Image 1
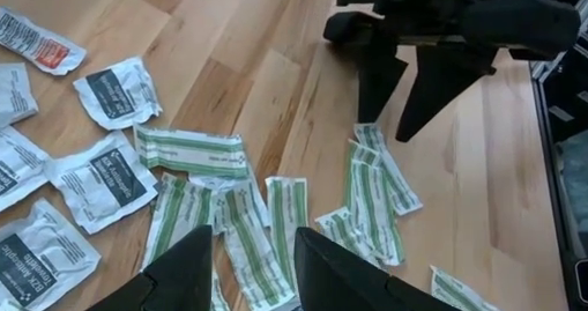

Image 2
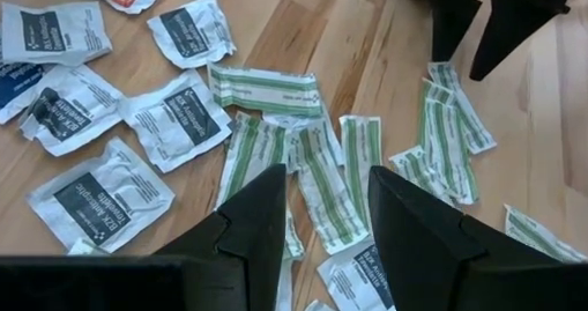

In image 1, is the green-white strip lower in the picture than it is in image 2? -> Yes
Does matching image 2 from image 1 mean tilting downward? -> Yes
